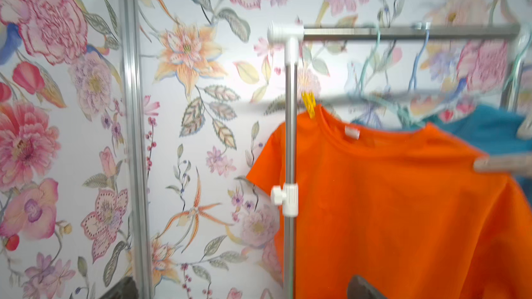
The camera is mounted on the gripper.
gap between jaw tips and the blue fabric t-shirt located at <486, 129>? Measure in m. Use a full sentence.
Measured from the fingertips, the blue fabric t-shirt located at <486, 129> is 0.418 meters away.

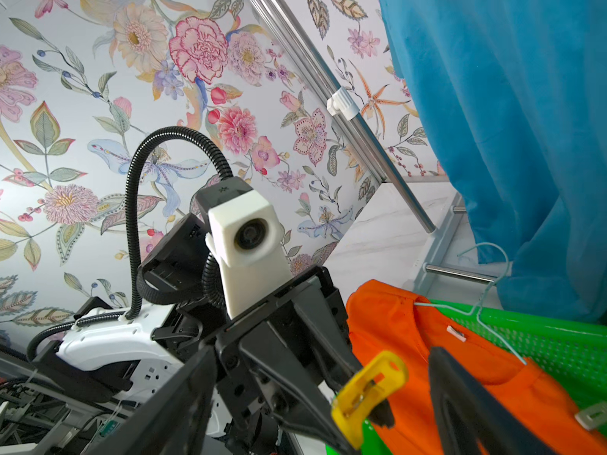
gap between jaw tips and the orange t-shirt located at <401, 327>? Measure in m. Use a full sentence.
Measured from the fingertips, the orange t-shirt located at <401, 327> is 0.371 meters away.

